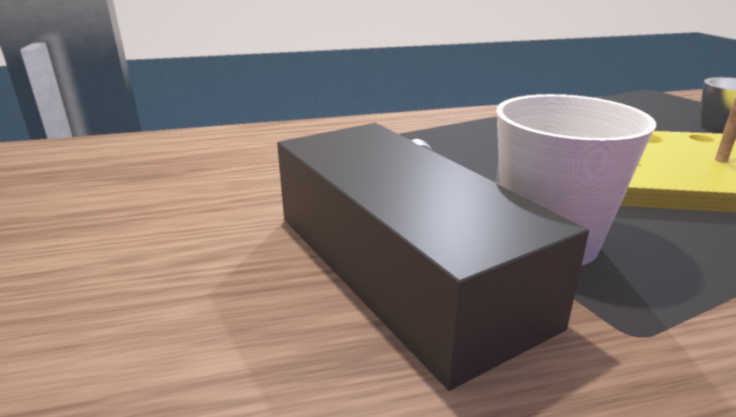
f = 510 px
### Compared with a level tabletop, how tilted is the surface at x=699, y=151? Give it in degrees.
0 degrees

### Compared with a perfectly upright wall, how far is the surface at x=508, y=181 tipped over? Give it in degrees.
9 degrees

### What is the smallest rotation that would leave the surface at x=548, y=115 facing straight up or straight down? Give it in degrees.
81 degrees

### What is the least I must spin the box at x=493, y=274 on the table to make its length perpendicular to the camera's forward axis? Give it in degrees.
59 degrees

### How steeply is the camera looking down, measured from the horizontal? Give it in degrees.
28 degrees

